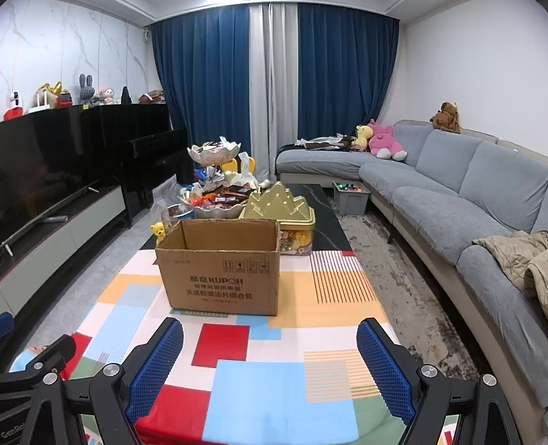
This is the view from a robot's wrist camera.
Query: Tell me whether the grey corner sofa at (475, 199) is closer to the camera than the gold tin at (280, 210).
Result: No.
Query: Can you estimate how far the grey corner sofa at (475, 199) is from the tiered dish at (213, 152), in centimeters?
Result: 158.0cm.
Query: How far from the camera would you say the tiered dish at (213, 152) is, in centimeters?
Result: 79.5cm.
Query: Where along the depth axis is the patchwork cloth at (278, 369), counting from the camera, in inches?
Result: 14.0in.
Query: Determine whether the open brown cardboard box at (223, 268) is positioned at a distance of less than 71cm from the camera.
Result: Yes.
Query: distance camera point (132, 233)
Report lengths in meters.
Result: 1.781m.
